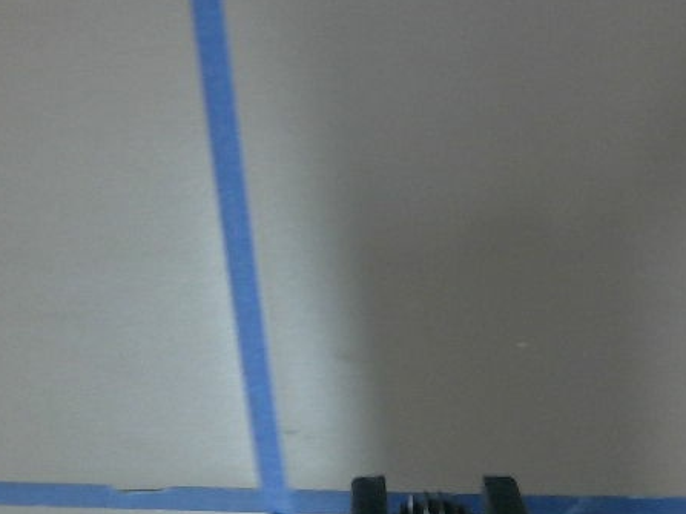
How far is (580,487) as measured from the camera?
236mm

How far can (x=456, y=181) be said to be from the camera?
0.219m

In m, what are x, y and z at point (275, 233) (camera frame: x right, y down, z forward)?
(-0.022, -0.008, 0.234)

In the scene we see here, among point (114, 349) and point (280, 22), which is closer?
point (280, 22)

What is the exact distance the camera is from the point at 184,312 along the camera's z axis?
24.6cm

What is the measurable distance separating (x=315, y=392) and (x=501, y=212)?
0.088 meters

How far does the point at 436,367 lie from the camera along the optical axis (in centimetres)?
23.5

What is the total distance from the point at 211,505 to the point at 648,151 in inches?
7.61

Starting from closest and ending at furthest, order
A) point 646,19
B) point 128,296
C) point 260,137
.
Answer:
point 646,19
point 260,137
point 128,296

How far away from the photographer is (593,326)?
0.222 m

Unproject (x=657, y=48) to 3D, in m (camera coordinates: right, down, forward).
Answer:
(0.090, -0.060, 0.200)

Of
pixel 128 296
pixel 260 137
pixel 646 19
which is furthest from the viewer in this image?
pixel 128 296

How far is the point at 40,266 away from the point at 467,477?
0.165 metres

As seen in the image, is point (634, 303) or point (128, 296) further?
point (128, 296)

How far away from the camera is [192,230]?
0.239 meters

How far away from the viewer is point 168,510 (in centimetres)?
26.7

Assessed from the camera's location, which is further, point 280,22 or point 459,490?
point 459,490

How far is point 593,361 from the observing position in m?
0.225

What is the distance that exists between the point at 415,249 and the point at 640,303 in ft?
0.237

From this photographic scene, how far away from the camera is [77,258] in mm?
249

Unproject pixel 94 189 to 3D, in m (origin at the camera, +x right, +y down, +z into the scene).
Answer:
(-0.083, -0.022, 0.242)

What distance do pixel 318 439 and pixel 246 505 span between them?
39 mm

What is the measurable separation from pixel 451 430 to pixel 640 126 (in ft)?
0.376
